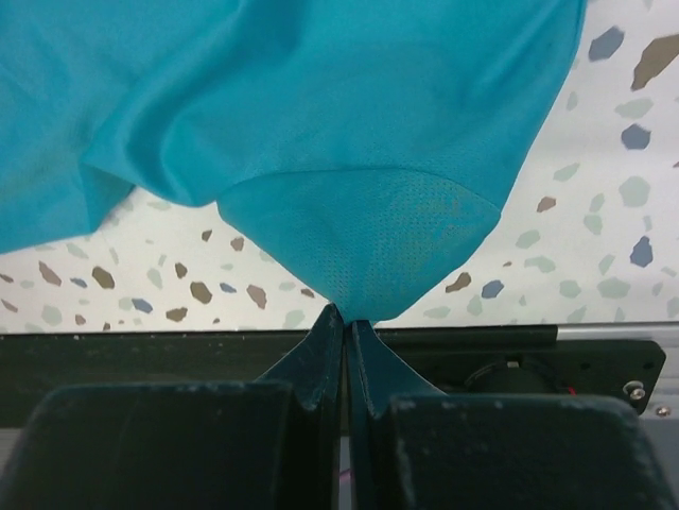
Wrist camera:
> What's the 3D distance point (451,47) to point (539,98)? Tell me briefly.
As the crow flies, point (451,47) to point (539,98) is 4.8 cm.
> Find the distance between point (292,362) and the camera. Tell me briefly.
The image puts point (292,362) at a depth of 9.0 cm.
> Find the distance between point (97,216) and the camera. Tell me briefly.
The depth of point (97,216) is 25.9 cm.
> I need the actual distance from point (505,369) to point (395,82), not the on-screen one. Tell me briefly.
The distance from point (505,369) to point (395,82) is 19.8 cm.
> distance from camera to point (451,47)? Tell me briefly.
Point (451,47) sits 19.5 cm from the camera.
